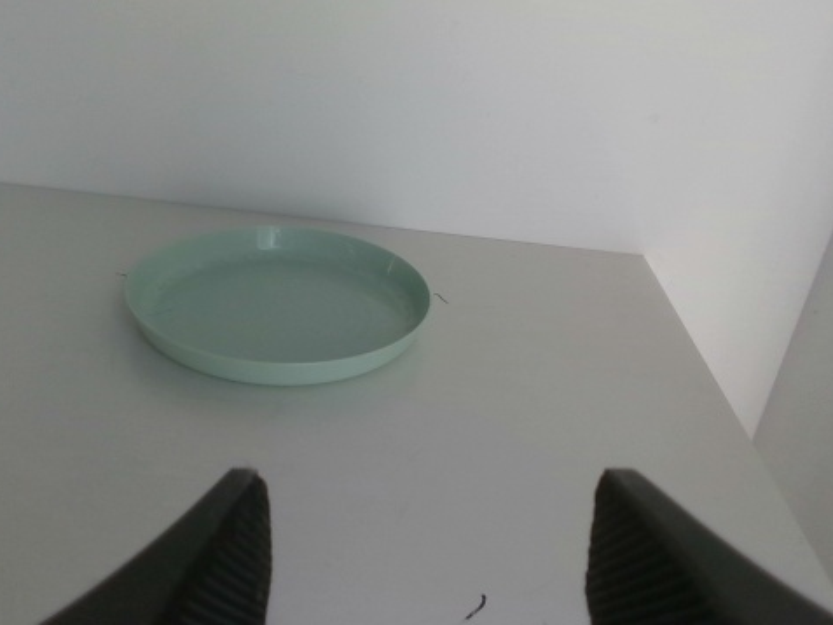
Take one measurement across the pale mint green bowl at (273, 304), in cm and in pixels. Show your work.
Real span ≈ 17.8 cm
Edge pixels: (130, 306), (428, 306)
Span in the image = 428 − 130 = 298 px
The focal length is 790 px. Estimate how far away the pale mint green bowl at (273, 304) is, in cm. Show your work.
Distance = focal length × real span ÷ span in the image = 790 × 17.8 ÷ 298 = 47.2 cm
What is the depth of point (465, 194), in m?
0.634
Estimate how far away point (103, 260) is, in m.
0.537
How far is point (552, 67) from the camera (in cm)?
58.2
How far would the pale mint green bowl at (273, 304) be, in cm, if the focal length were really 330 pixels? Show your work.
Distance = focal length × real span ÷ span in the image = 330 × 17.8 ÷ 298 = 19.7 cm
